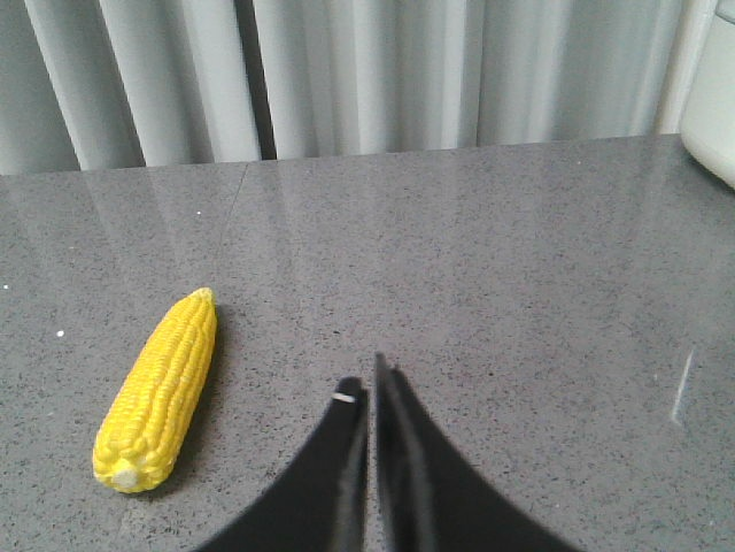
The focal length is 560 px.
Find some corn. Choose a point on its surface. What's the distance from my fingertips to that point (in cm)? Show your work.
Where the fingertips would meet: pixel (378, 418), depth ≈ 11.7 cm
Corn: pixel (144, 428), depth ≈ 32.9 cm
Ahead = object depth - fingertip depth = 32.9 - 11.7 = 21.2 cm
Right of the fingertips ≈ -13.0 cm
Down from the fingertips ≈ 6.3 cm
Distance = √(ahead² + right² + down²) = √(21.2² + (-13.0)² + 6.3²) = 25.7 cm
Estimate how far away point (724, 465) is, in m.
0.34
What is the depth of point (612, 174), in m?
0.67
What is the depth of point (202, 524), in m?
0.33
